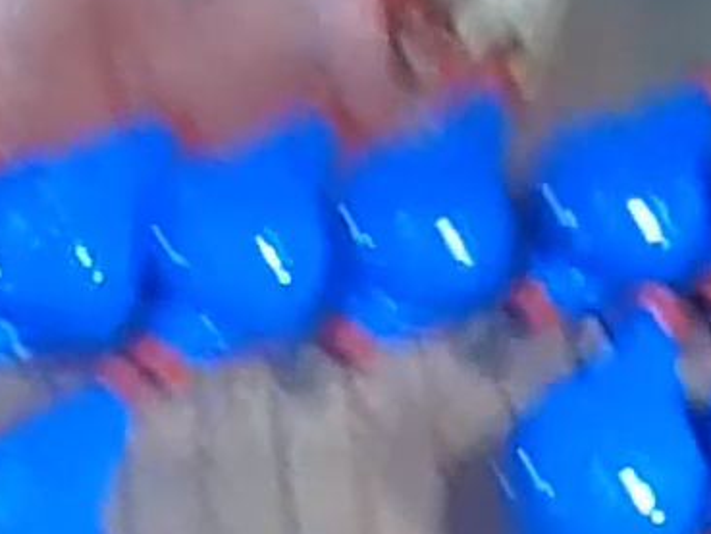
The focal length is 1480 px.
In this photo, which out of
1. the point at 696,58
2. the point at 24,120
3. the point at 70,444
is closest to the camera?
the point at 70,444

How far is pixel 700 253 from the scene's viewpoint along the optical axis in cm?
66.3

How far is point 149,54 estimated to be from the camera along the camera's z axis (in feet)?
2.710

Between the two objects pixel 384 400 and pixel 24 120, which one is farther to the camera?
pixel 24 120

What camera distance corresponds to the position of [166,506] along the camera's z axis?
0.670 metres

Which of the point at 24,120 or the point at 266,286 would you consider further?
the point at 24,120

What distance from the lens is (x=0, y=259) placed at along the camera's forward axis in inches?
25.28

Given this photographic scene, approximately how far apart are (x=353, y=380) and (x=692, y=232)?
0.559ft

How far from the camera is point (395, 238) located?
26.09 inches

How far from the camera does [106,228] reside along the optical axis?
2.130ft

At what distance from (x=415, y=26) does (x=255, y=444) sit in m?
0.449

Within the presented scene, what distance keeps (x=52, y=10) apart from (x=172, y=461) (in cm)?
27.3

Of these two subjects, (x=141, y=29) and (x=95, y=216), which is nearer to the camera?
(x=95, y=216)

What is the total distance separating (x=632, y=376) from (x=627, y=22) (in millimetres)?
571

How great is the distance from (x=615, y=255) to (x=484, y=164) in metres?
0.072

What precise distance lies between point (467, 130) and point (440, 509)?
17.3 centimetres

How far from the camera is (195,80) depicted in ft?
2.737

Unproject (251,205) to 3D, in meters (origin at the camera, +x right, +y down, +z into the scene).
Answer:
(-0.046, -0.028, 0.662)

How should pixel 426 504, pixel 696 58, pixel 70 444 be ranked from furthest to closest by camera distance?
pixel 696 58
pixel 426 504
pixel 70 444

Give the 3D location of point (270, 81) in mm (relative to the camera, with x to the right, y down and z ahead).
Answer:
(-48, -105, 842)

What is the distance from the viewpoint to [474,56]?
104.8 centimetres

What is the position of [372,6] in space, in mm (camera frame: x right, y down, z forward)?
(10, -150, 847)

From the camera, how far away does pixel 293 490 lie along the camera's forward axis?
672 mm
